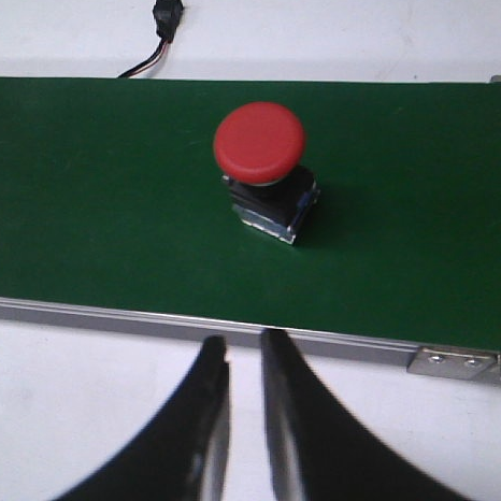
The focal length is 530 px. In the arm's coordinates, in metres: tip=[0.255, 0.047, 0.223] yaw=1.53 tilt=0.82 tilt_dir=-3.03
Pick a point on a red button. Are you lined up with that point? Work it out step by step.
Red button: at (259, 141)
Spot straight below the gripper: (304, 432)
Offset right in the picture ≈ -0.004 m
Offset up in the picture ≈ 0.100 m
Picture right, in the arm's axes = (cos(yaw), sin(yaw)) = (cos(1.53), sin(1.53)) = (0.041, 0.999)
Picture up, in the arm's axes = (-sin(yaw), cos(yaw)) = (-0.999, 0.041)
Move = offset right × picture right + offset up × picture up = -0.004 × (0.041, 0.999) + 0.100 × (-0.999, 0.041) = (-0.100, 0.000) m
Target = tip + move = (0.255, 0.047) + (-0.100, 0.000) = (0.155, 0.047) m
Distance to move = √((-0.100)² + 0.000²) = 0.100 m
Lined up (within 0.02 m)? 0.100 ≥ 0.02, so no
